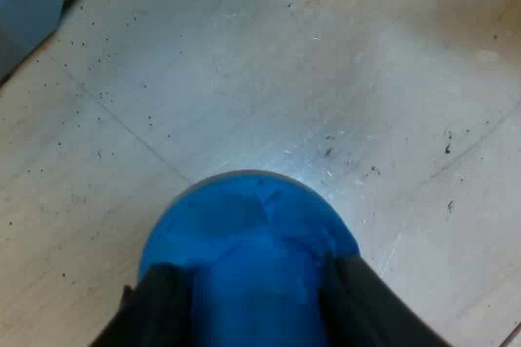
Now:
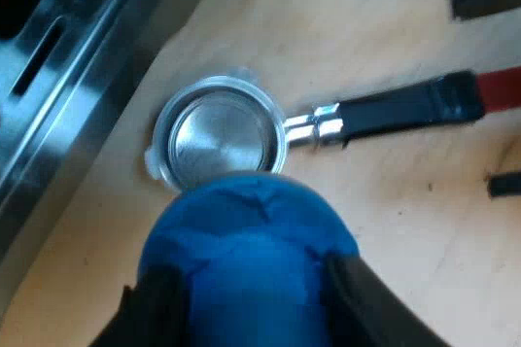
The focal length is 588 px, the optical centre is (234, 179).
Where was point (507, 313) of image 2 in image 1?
out of view
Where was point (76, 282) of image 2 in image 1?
[151, 15]
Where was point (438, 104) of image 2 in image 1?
out of view
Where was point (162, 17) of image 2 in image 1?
out of view
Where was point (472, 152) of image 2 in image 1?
out of view
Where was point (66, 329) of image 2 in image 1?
[130, 57]
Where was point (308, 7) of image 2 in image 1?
out of view
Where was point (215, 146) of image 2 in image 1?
out of view
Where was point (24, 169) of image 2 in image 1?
out of view
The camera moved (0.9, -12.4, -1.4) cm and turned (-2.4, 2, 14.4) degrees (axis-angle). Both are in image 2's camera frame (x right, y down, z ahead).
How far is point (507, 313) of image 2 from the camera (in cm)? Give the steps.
Same point in image 1: out of view, so can't triangulate
Estimated depth: about 30.4 cm
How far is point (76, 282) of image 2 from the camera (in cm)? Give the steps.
Same point in image 1: (151, 15)
Lens distortion: small
With the camera's turn undone = (151, 15) rotated by (2.4, -2, -14.4) degrees = (87, 16)
Shift in y = 16 - 282 = -266 px
Pixels from centre = 16 - 179 = -163 px
Depth = (focal length * move down - pixels from centre * move ahead) / shift = (588 * (-12.4) - (-163) * (-1.4)) / (-266) = (-7291.2 - 228.2) / (-266) = -7519.4 / (-266) = 28.3 cm
